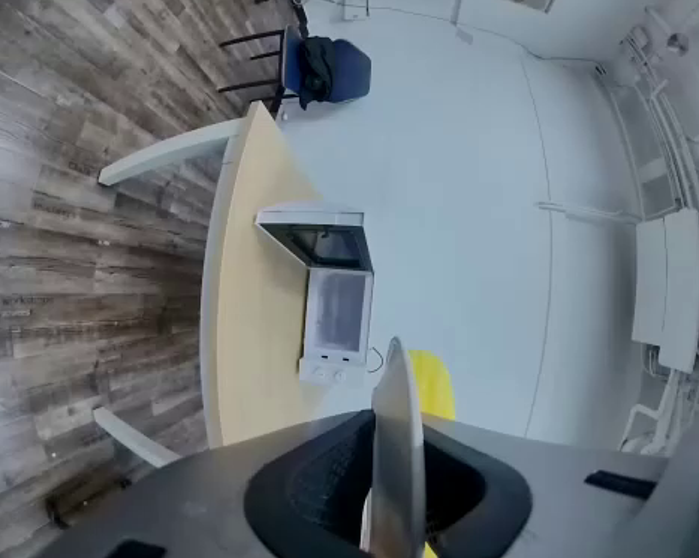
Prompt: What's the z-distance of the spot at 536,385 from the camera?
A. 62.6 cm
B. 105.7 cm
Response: B. 105.7 cm

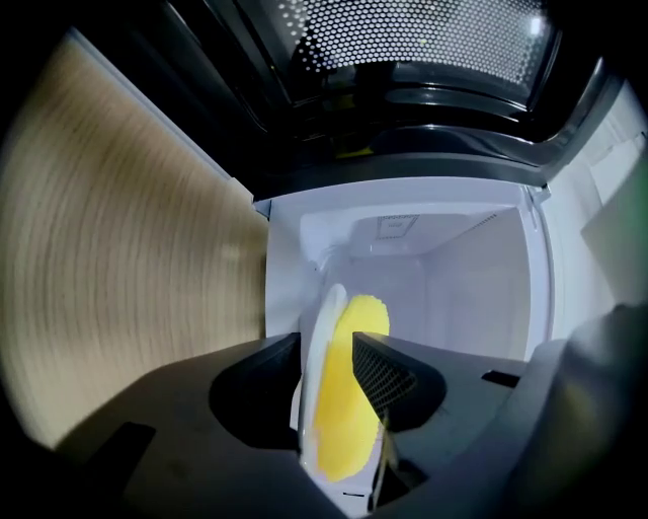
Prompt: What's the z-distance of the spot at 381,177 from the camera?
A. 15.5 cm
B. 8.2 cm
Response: B. 8.2 cm

